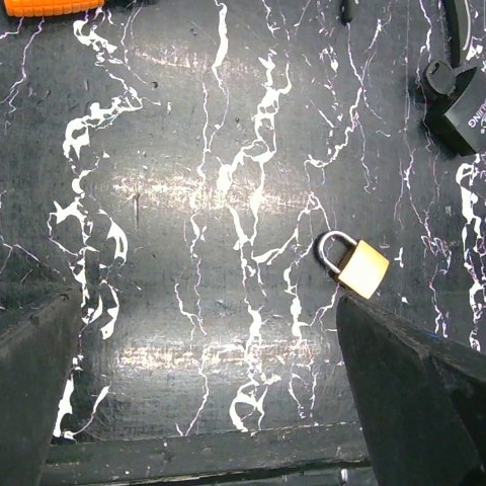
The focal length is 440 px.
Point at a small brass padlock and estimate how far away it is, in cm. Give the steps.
Position in the image: (359, 273)
Edge pixels: (319, 238), (380, 282)
Apparent span = √((380 - 319)² + (282 - 238)²) = 75 px
True span ≈ 5.7 cm
Distance = focal length · true span / apparent span = 440 · 5.7 / 75 = 33.4 cm
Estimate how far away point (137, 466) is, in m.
0.301
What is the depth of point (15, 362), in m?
0.101
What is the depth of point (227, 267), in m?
0.317
